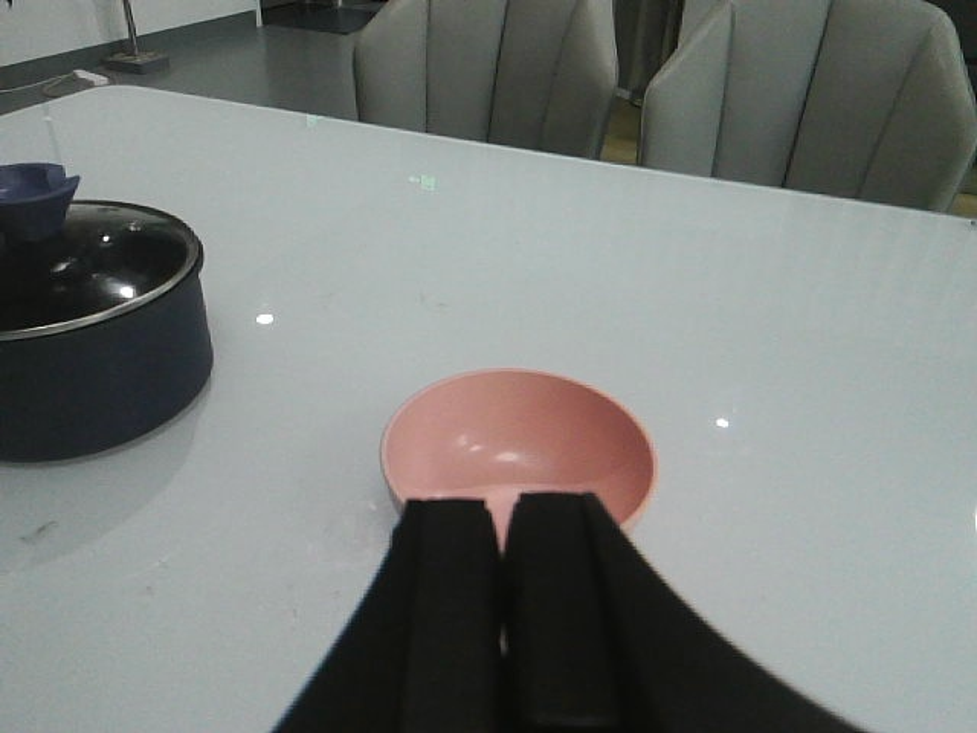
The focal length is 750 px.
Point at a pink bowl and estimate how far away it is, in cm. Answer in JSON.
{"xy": [493, 435], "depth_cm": 41.2}
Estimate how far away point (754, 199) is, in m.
0.807
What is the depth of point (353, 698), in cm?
7.2
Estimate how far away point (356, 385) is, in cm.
50.3
